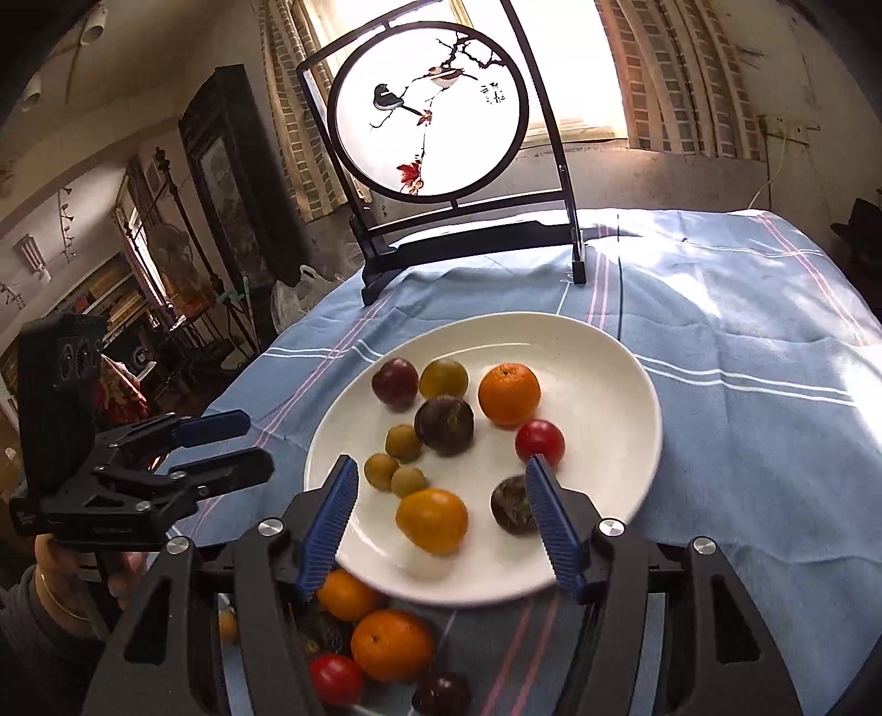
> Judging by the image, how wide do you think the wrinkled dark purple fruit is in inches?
1.8
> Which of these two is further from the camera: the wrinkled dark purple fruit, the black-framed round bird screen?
black-framed round bird screen
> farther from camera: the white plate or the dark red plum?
dark red plum
